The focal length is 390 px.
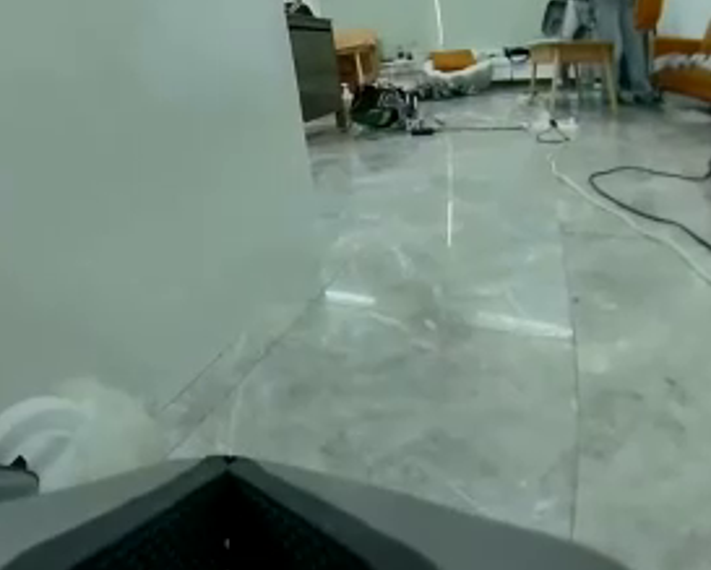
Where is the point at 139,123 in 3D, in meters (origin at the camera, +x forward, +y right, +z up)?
(0.357, -0.223, 0.178)

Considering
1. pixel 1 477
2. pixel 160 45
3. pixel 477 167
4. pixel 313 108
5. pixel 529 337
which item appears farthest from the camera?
pixel 313 108

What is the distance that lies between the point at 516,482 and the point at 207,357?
0.402 metres

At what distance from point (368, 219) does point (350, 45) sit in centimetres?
457.6

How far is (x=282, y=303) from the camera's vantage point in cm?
67.2

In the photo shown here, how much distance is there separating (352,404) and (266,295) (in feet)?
0.833

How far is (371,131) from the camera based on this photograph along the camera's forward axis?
239.4cm

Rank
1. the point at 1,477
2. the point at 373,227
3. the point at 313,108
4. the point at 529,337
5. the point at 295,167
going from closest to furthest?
the point at 1,477 → the point at 529,337 → the point at 295,167 → the point at 373,227 → the point at 313,108

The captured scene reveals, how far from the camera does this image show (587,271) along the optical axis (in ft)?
2.296

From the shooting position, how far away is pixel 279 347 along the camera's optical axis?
56.6cm

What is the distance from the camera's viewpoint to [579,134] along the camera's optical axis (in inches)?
69.45

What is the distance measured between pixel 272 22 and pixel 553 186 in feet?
2.972

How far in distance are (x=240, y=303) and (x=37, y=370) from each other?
1.041 ft

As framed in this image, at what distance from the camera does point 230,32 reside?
0.474 meters

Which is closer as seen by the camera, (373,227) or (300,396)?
(300,396)

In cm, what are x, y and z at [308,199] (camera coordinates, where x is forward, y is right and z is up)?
(72.9, -8.3, 16.1)

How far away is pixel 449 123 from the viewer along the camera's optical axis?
233.2cm

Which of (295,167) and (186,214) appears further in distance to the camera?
(295,167)

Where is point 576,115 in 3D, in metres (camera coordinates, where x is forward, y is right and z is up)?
(2.282, 1.381, 0.978)

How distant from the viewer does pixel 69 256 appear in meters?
0.305

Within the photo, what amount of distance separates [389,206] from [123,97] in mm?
818

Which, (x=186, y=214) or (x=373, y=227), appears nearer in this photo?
(x=186, y=214)

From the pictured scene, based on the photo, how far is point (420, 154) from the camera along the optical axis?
1.625 m
